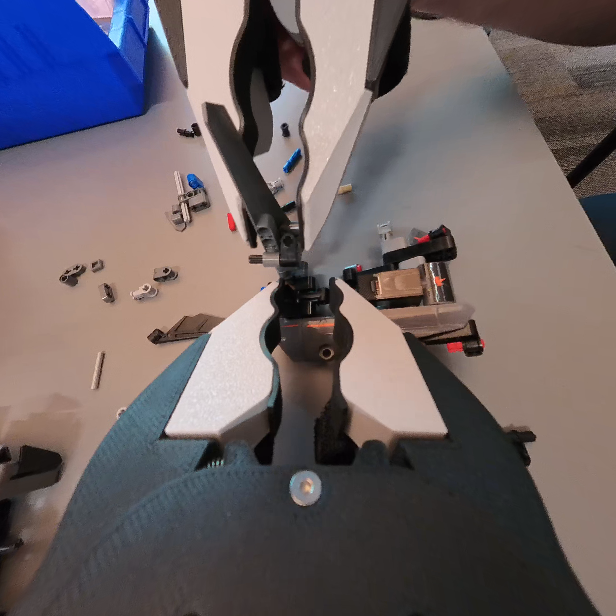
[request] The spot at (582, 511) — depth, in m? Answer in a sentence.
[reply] The distance between the lens and the spot at (582, 511) is 0.120 m.
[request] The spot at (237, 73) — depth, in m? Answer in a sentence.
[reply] The distance between the lens and the spot at (237, 73) is 0.099 m.
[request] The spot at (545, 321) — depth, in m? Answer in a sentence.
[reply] The distance between the lens and the spot at (545, 321) is 0.152 m.
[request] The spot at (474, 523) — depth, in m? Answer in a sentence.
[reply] The distance between the lens and the spot at (474, 523) is 0.045 m.
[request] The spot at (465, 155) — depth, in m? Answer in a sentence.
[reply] The distance between the lens and the spot at (465, 155) is 0.201 m.
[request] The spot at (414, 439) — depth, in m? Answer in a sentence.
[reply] The distance between the lens and the spot at (414, 439) is 0.061 m.
